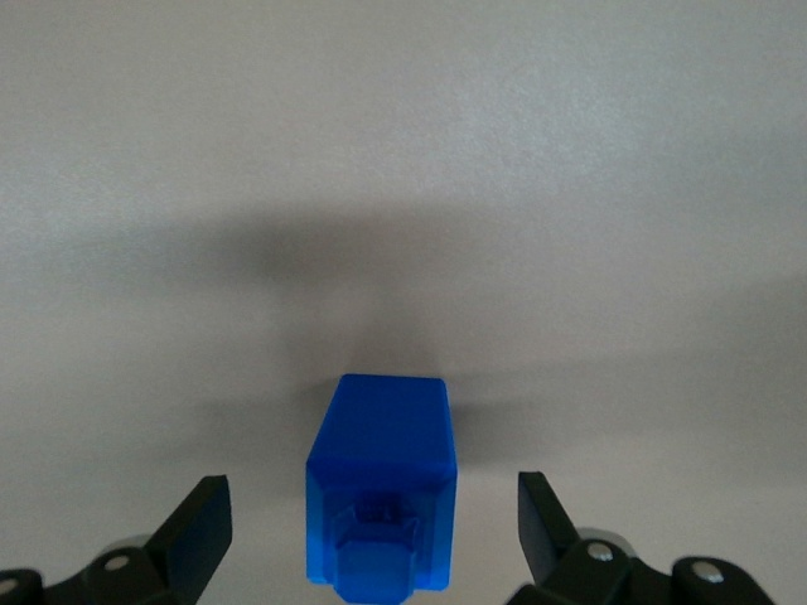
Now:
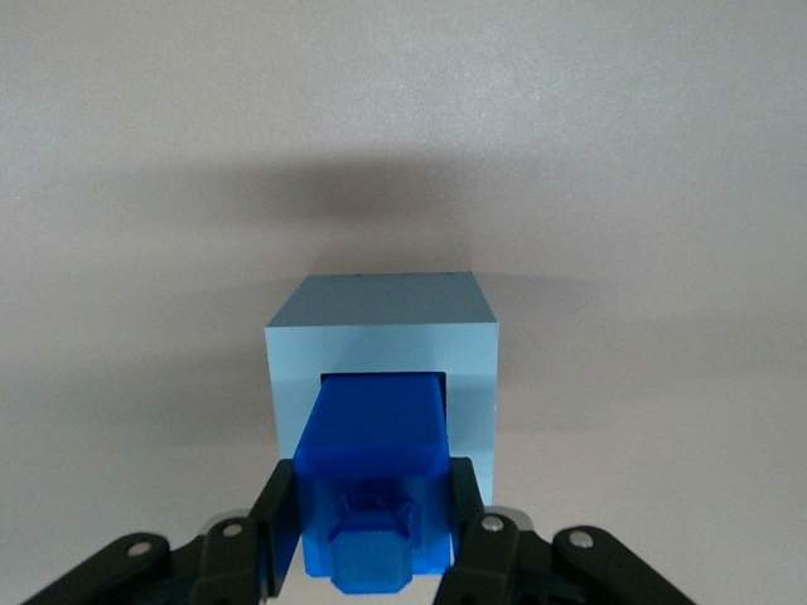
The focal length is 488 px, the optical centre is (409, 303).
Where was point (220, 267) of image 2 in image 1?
out of view
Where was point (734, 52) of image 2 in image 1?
out of view
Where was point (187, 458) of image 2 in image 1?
[740, 507]
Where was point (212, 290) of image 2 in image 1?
out of view
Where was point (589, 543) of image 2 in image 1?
on the gripper
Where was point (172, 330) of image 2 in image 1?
[763, 333]
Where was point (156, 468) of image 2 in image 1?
[694, 524]
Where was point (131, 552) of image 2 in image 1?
on the gripper
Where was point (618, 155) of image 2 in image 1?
out of view
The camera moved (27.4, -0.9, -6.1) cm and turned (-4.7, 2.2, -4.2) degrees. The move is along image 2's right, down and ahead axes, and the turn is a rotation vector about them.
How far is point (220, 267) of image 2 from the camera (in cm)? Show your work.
Same point in image 1: out of view, so can't triangulate
Depth by eye ≈ 26.0 cm
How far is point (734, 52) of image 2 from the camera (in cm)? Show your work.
Same point in image 1: out of view, so can't triangulate
Depth by eye ≈ 22.9 cm
